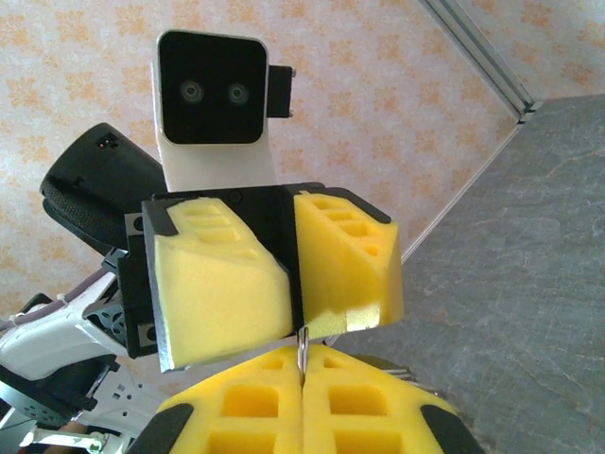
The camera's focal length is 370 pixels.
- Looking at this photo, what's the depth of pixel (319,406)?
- 6.3 cm
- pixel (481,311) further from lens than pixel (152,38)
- no
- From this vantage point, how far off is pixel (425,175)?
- 78.8 cm
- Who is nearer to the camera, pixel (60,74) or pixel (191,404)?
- pixel (191,404)
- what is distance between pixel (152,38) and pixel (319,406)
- 72.4 cm
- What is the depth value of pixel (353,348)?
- 67.3 cm
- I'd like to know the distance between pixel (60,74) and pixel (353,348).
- 70.1 cm
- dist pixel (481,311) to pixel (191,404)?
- 51.9 cm
